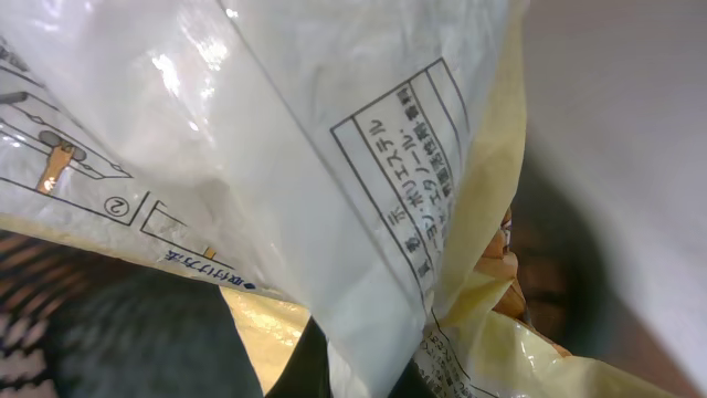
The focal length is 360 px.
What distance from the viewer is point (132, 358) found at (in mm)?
346

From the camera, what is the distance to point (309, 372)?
0.064 meters
